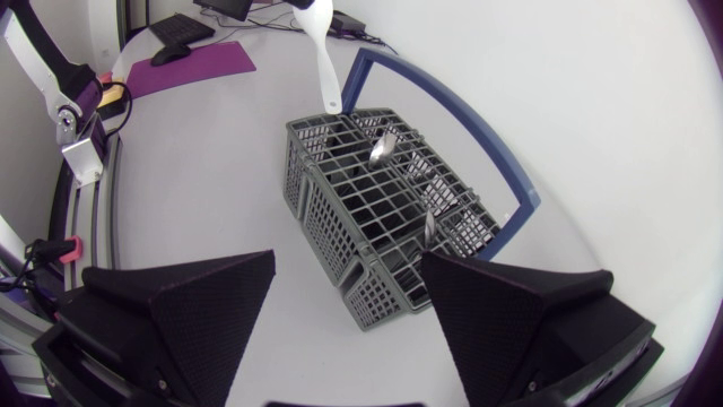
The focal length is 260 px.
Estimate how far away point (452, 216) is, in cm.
23.1
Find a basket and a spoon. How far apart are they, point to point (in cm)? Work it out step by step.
Basket: pixel (359, 207), depth ≈ 20.7 cm
Spoon: pixel (312, 17), depth ≈ 14.3 cm
Offset in the image plane ≈ 13.3 cm
Depth offset = 20.7 − 14.3 = 6.4 cm
Straight-line distance = √(offset in the image plane² + depth offset²) = √(13.3² + 6.4²) = 14.8 cm
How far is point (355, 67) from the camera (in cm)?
24.6
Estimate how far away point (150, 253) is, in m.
0.24
